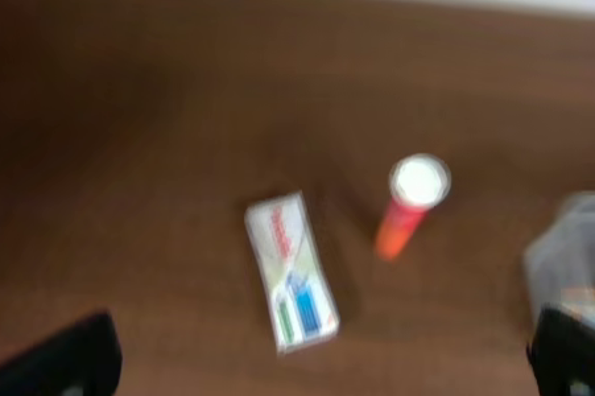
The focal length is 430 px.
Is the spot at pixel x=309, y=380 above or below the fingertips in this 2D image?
The spot at pixel x=309, y=380 appears below the fingertips in the 2D image.
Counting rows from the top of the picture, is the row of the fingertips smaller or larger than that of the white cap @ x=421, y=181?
The row number is larger for the fingertips.
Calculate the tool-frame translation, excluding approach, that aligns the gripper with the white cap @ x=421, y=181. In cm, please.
Shift 6 cm right and 5 cm down.
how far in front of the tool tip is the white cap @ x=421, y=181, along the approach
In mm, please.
186 mm from the fingertips.
